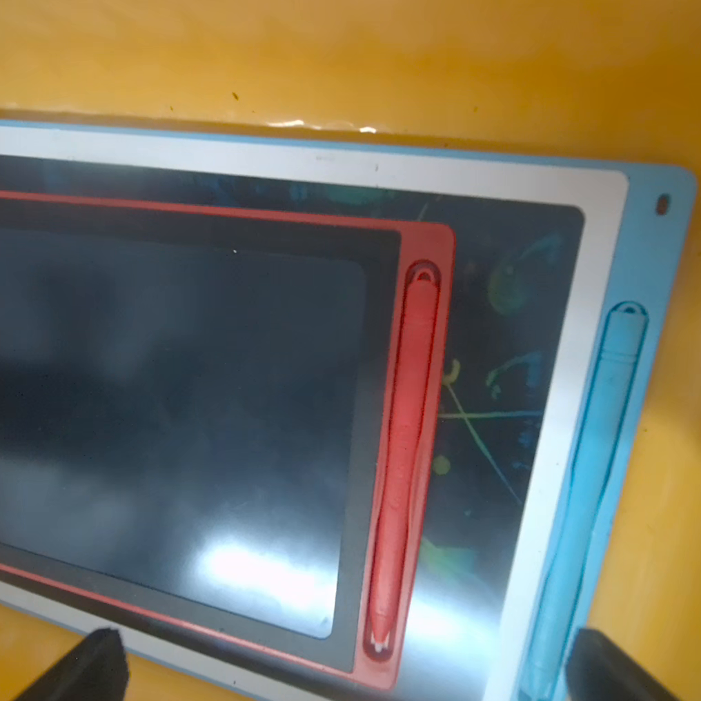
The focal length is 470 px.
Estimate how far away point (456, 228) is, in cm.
11.9
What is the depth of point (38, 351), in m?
0.154
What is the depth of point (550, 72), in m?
0.116
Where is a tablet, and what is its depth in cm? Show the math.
Position in the image: (170, 374)
Endpoints: (136, 612), (166, 205)
Size in the image = √((166 - 136)² + (612 - 205)²) = 408 px
True size ≈ 13.2 cm
Depth = focal length · true size / size in the image = 470 · 13.2 / 408 = 15.2 cm
